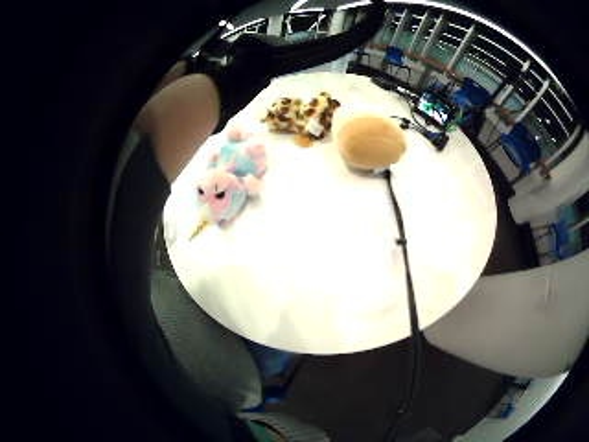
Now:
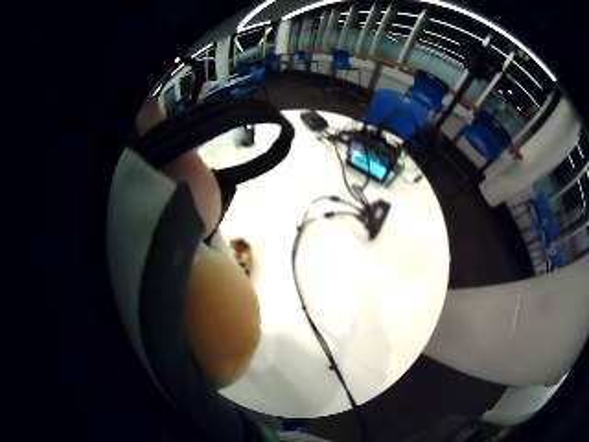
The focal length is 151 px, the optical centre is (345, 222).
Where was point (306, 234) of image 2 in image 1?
hidden
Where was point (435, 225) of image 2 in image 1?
[480, 170]
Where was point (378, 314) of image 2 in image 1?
[450, 202]
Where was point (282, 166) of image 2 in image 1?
[366, 96]
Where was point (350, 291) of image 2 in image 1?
[427, 174]
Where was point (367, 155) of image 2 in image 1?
[433, 103]
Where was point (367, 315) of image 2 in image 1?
[442, 199]
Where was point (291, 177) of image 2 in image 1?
[374, 103]
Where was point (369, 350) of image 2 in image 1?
[445, 237]
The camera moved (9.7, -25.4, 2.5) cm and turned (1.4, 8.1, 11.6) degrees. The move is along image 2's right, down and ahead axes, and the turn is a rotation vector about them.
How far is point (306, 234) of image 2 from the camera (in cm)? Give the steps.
In image 1: hidden, so can't triangulate
Depth by eye ≈ 30.0 cm
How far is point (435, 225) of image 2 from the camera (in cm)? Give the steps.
In image 1: (480, 170)
Lens distortion: too large to triangulate
Depth by eye ≈ 37.9 cm
